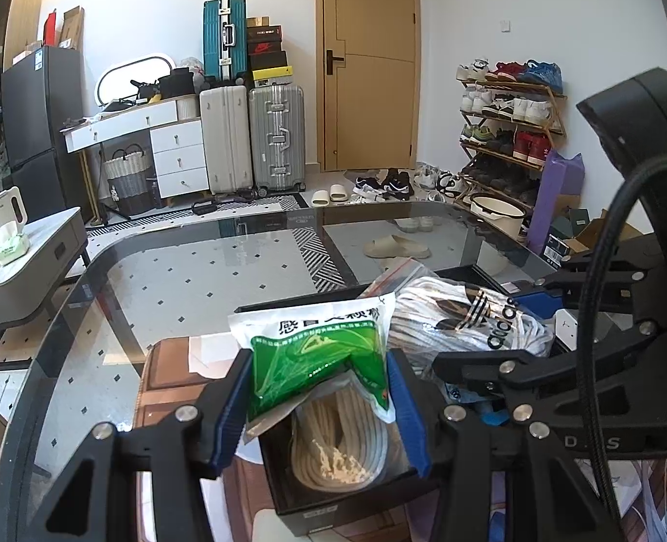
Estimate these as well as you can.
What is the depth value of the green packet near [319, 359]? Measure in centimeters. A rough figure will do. 11 cm.
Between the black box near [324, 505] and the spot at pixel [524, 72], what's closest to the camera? The black box near [324, 505].
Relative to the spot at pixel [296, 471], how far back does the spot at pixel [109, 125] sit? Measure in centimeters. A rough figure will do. 122 cm.
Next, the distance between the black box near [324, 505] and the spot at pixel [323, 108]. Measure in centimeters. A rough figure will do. 250 cm.
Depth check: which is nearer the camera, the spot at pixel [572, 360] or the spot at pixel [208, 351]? The spot at pixel [572, 360].
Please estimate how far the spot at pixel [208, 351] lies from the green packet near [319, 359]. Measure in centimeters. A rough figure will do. 16 cm.
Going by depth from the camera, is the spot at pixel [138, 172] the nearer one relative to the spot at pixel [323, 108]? Yes.
